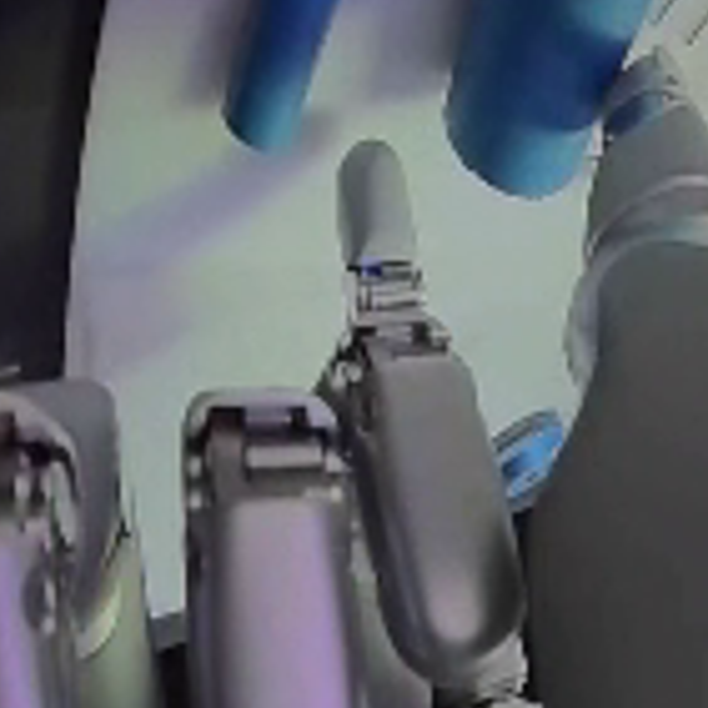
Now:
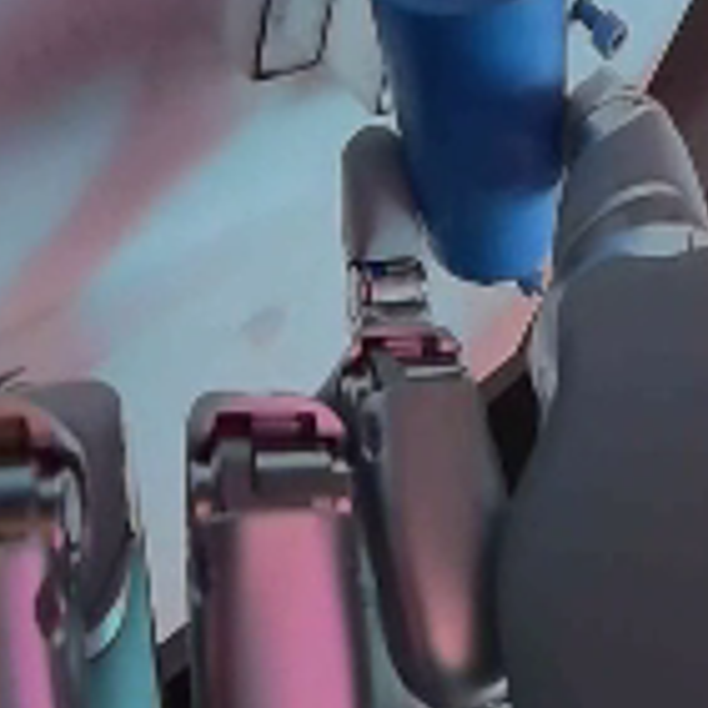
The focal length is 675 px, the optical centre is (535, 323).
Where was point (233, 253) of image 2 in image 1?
[468, 276]
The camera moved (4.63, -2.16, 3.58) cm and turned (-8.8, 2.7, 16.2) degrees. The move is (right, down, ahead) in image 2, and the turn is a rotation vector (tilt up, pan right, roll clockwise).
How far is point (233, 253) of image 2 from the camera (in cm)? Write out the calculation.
In image 1: (468, 276)
Lens distortion: too large to triangulate
Estimated depth ≈ 18.2 cm
